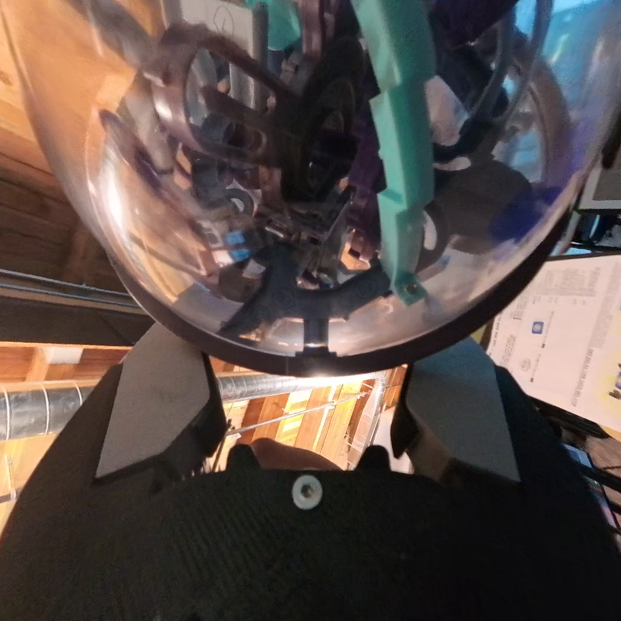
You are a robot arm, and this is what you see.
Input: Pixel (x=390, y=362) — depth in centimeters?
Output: 8.1cm.
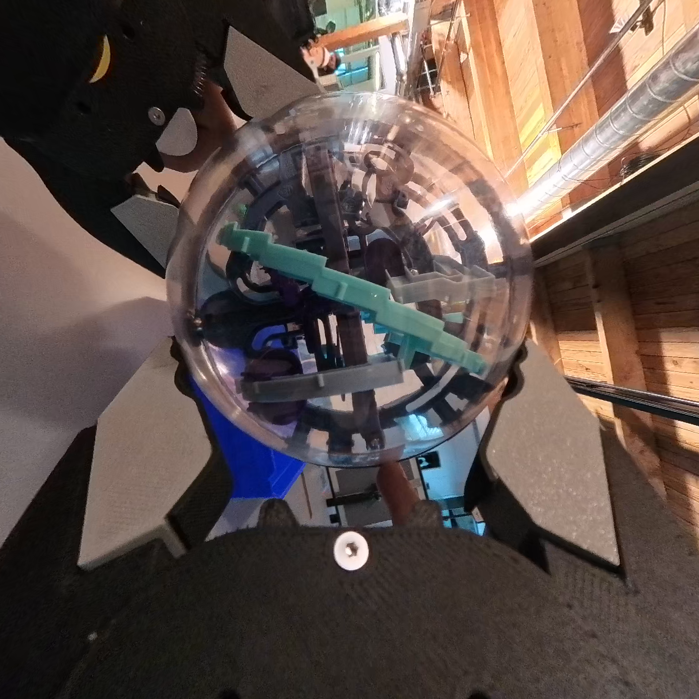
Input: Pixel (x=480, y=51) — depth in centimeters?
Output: 396.9cm.
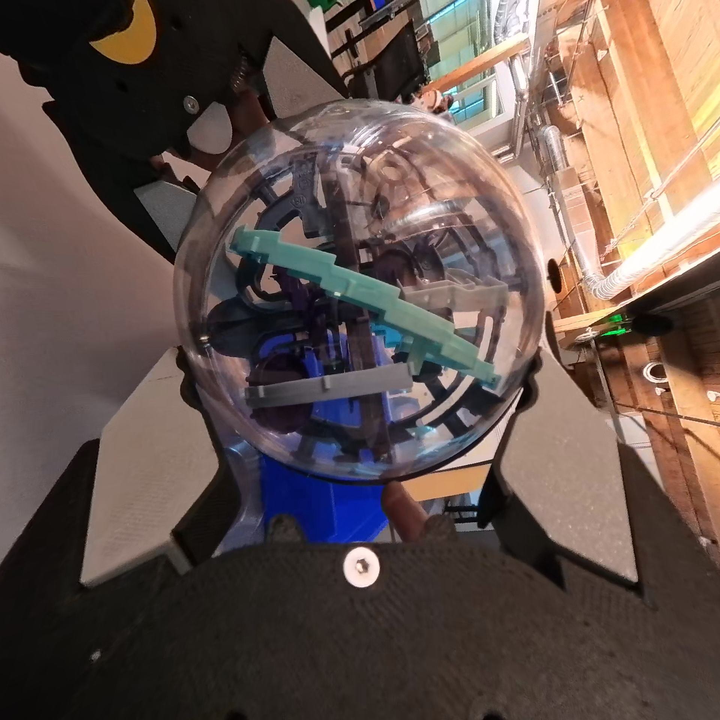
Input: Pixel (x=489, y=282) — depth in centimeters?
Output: 10.1cm.
